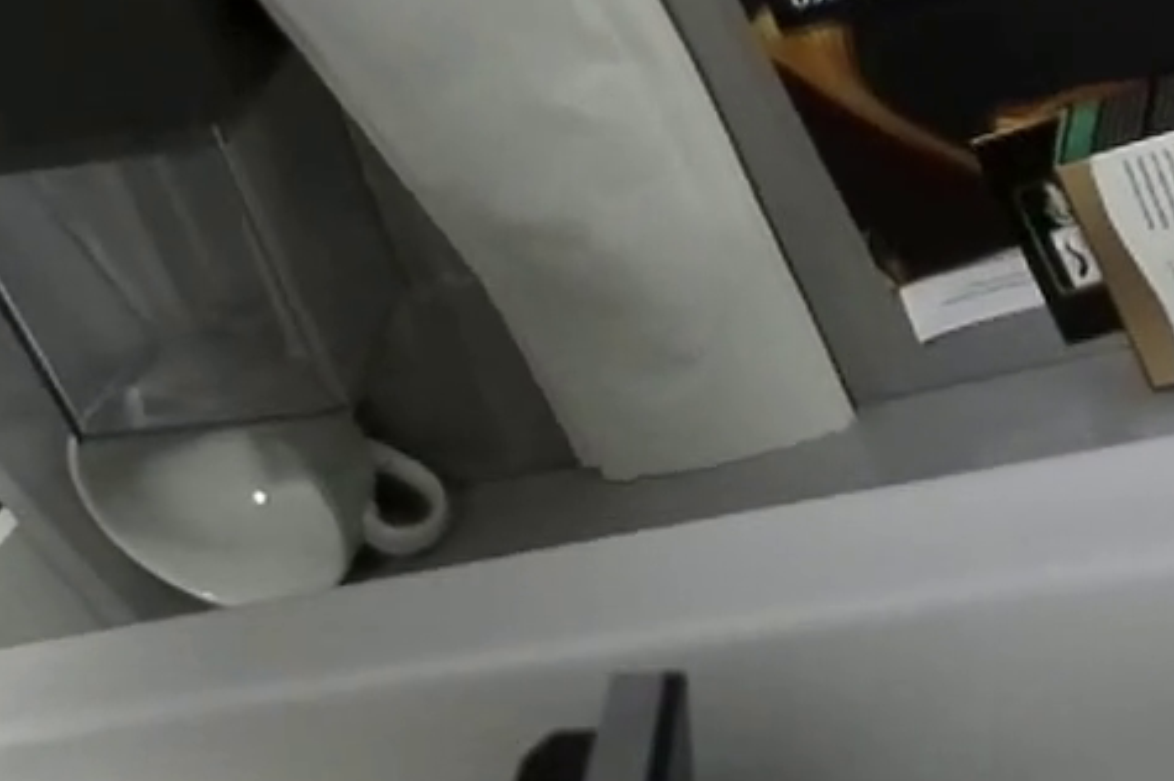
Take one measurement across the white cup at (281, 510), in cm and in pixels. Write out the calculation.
Physical size ≈ 12.0 cm
Edges: (99, 529), (446, 493)
Apparent size = √((446 − 99)² + (529 − 493)²) = 349 px
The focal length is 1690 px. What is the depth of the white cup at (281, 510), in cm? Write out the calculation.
Depth = focal length × physical size / apparent size = 1690 × 12.0 / 349 = 58.1 cm
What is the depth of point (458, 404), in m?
0.570
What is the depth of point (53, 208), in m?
0.455
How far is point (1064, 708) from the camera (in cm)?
31.4
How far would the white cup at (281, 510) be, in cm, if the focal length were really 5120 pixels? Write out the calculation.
Depth = focal length × physical size / apparent size = 5120 × 12.0 / 349 = 176.0 cm
